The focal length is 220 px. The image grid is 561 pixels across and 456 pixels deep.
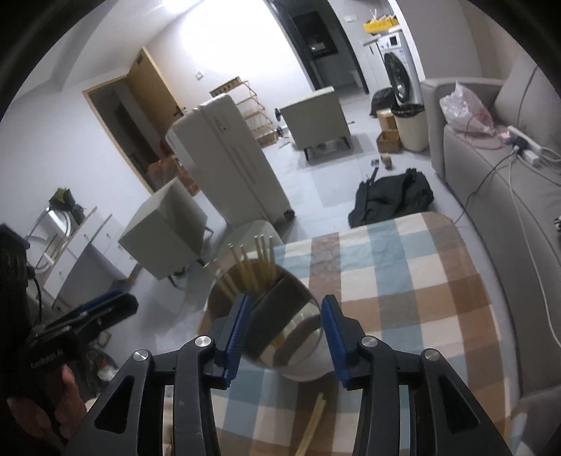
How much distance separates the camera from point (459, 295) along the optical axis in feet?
0.838

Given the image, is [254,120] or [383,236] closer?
[383,236]

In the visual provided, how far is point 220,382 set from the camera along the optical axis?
0.066 meters

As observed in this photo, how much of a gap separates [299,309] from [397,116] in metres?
1.327

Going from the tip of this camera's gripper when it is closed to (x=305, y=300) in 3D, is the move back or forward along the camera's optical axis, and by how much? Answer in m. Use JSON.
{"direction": "forward", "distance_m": 0.122}

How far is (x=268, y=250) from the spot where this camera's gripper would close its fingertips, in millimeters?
121

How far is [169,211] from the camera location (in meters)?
0.974

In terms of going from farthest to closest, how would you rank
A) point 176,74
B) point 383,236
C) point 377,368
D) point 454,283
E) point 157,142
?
point 157,142 > point 176,74 > point 383,236 > point 454,283 > point 377,368

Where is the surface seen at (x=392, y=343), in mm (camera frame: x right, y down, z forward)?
(156, 147, 266)

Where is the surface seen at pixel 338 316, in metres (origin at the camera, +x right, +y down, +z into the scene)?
(0.025, 0.035, 0.098)

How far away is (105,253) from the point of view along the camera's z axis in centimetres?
129.8

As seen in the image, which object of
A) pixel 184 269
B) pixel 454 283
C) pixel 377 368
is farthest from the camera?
pixel 184 269

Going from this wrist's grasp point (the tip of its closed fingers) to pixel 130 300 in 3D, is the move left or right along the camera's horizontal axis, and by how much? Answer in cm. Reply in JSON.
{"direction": "left", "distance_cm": 12.0}

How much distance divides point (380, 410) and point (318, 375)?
258 mm

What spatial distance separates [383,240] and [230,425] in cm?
44.9

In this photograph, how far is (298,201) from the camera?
1289 mm

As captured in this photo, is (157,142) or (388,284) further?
(157,142)

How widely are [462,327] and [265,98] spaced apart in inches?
108.61

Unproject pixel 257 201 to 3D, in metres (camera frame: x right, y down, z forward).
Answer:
(-0.134, -0.198, 0.991)

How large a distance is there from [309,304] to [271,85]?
2.664 metres

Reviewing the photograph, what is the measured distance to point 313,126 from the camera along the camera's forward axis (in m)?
1.410

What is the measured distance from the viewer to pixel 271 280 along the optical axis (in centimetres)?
25.0

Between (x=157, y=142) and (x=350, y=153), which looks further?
(x=157, y=142)

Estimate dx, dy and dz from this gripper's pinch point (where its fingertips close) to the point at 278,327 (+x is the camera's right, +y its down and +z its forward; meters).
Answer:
(-0.011, 0.067, 0.124)

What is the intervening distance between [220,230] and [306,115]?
102.1 cm

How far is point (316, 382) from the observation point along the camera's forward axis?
10.79 inches

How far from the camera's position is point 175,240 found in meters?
0.994
